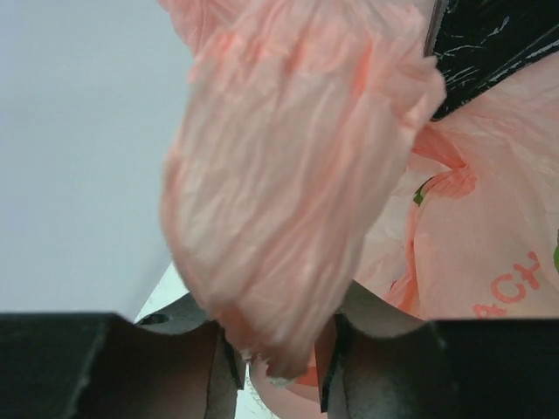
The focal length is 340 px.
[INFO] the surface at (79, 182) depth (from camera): 0.553 meters
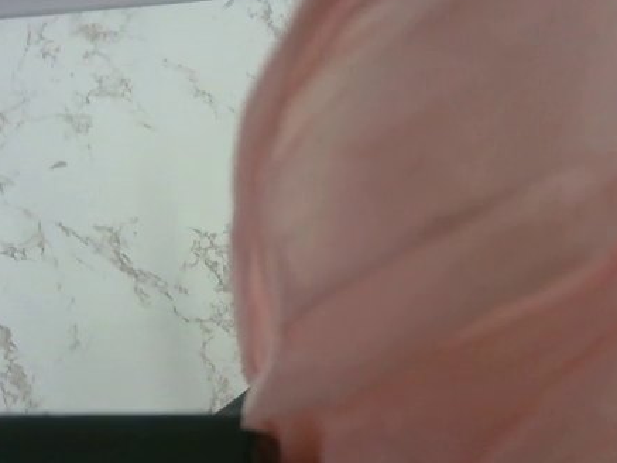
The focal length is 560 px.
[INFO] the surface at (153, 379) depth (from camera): 0.383 meters
